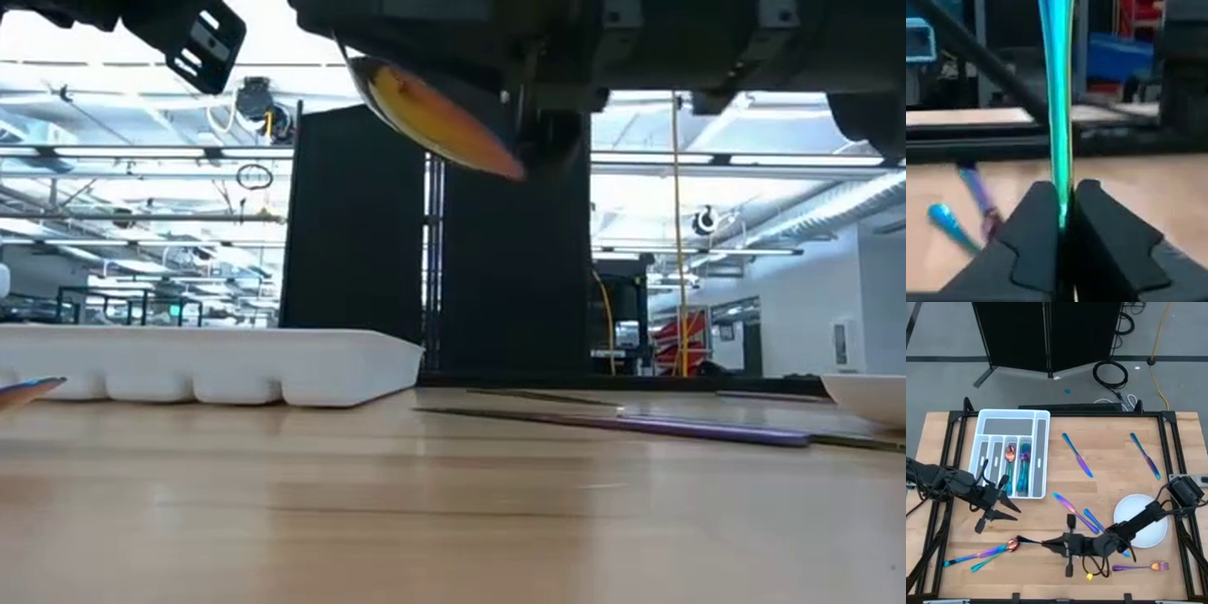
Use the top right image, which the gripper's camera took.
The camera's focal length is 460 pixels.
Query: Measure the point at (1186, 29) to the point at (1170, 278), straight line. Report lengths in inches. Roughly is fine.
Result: approx. 18 inches
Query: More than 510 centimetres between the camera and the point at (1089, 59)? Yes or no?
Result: no
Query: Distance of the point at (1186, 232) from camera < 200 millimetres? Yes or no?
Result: no
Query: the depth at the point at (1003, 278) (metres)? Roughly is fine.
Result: approx. 0.06 metres
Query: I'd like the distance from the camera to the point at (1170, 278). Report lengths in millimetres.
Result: approx. 65 millimetres
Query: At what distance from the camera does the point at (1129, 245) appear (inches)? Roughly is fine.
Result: approx. 3 inches
